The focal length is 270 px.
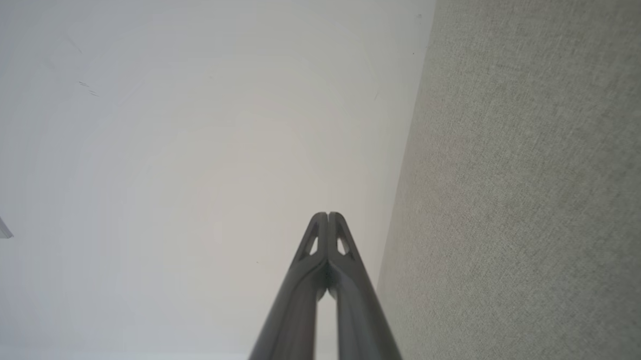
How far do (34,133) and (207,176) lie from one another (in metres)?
0.30

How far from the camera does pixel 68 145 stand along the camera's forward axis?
0.46 metres

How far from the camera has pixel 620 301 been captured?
100mm

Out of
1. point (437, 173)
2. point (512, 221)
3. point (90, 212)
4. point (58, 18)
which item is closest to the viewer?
point (512, 221)

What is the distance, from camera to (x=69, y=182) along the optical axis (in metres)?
0.48

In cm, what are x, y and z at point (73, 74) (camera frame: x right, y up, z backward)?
(-38.8, 16.7, -42.1)

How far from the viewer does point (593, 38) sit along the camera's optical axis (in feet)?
0.38

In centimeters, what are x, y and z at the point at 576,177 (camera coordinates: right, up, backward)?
(12.2, 0.2, -12.1)

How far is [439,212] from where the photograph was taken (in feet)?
0.80

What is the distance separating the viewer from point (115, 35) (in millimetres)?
406

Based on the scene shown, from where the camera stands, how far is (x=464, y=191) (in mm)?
206

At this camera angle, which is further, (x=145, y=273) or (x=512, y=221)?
(x=145, y=273)

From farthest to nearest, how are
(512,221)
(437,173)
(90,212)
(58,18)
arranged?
1. (90,212)
2. (58,18)
3. (437,173)
4. (512,221)

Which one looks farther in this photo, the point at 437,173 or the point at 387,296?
the point at 387,296

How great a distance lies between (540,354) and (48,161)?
27.75 inches

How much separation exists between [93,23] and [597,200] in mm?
588

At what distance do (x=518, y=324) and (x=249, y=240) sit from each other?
49.4 cm

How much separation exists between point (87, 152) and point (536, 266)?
620mm

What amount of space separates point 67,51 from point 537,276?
62.6cm

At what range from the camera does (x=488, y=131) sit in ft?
0.60

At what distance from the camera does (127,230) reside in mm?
522

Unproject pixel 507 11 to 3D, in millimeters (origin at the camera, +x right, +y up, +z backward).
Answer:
(119, 108, -168)

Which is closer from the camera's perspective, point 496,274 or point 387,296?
point 496,274
